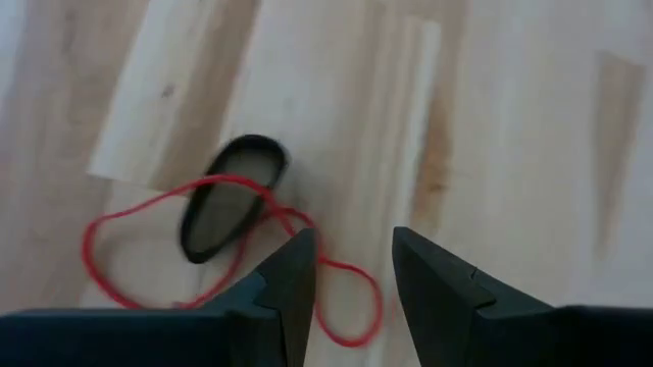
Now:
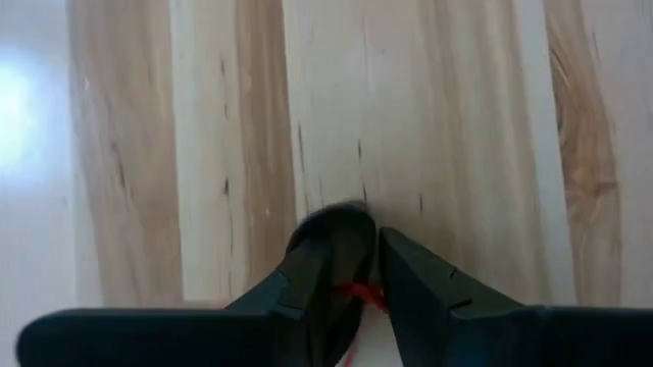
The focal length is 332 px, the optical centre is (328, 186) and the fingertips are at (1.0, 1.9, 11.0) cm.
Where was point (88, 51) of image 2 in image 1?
out of view
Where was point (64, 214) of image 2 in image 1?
out of view
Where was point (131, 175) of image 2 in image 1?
[78, 47]
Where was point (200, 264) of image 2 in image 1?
[117, 145]
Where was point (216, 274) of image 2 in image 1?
[130, 157]
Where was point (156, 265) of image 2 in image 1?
[71, 133]
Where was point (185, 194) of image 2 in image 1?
[127, 82]
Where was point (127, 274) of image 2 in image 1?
[35, 132]
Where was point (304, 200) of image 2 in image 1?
[231, 125]
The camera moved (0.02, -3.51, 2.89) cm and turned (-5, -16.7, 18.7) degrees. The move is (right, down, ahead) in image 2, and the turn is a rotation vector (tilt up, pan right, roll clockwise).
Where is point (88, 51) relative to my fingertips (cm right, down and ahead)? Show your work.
In image 1: out of view, so can't triangulate
Depth ≈ 12.8 cm
Right of the camera ≈ -9.4 cm
Down from the camera ≈ -5.3 cm
From the fingertips = (right, down, depth) − fingertips = (-9.4, -5.3, 12.8) − (1.0, 1.9, 11.0) = (-10.4, -7.2, 1.8) cm
If I closed now, would that point be between the fingertips? no
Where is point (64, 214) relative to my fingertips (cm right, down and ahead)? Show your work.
In image 1: out of view, so can't triangulate
Depth ≈ 12.6 cm
Right of the camera ≈ -10.2 cm
Down from the camera ≈ 1.1 cm
From the fingertips = (right, down, depth) − fingertips = (-10.2, 1.1, 12.6) − (1.0, 1.9, 11.0) = (-11.2, -0.8, 1.6) cm
If I closed now, would that point be between the fingertips? no
